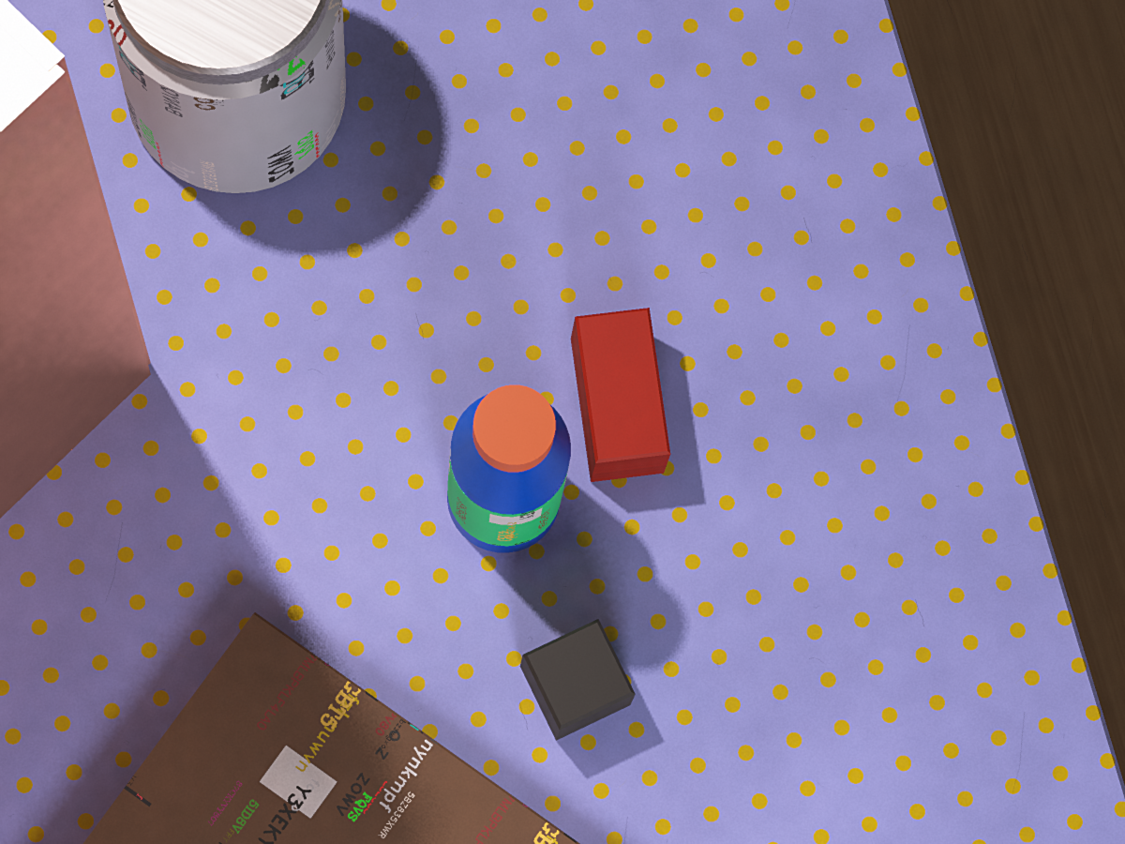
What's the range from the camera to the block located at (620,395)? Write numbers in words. Five feet.
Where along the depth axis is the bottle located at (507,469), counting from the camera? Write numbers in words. Four feet.
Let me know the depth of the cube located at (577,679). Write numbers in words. Four feet.
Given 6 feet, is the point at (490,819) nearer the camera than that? Yes.
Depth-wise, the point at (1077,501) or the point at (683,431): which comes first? The point at (683,431).
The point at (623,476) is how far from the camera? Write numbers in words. Five feet.
